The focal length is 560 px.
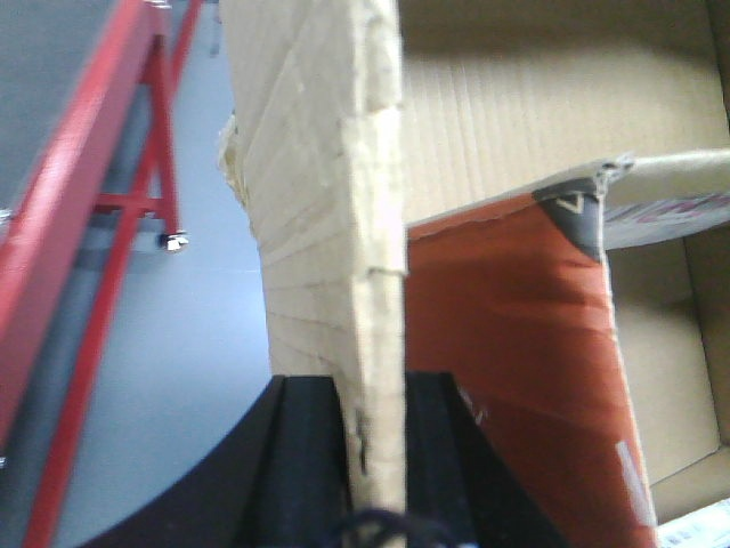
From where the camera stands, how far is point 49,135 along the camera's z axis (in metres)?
0.714

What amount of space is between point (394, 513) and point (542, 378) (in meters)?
0.097

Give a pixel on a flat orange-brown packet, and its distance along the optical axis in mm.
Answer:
[513, 344], 171 mm

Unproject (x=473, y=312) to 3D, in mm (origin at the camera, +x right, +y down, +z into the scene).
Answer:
(41, 21, 186)

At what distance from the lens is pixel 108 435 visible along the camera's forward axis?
3.518 feet

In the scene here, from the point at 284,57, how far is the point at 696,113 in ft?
1.053

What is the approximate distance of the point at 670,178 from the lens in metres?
0.170

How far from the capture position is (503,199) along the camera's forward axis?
0.163 metres

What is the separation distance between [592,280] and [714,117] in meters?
0.285

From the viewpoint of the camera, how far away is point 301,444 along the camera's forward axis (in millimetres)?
89

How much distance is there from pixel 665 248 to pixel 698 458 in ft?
0.406

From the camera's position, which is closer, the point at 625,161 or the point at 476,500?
the point at 476,500

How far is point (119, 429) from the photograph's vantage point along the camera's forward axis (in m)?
1.085

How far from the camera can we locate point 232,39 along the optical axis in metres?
0.201

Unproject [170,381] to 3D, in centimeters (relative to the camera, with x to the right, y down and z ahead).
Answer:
(-34.6, 25.7, 109.0)

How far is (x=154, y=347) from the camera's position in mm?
1084

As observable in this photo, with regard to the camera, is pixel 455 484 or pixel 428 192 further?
pixel 428 192

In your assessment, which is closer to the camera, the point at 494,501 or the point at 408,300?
the point at 494,501
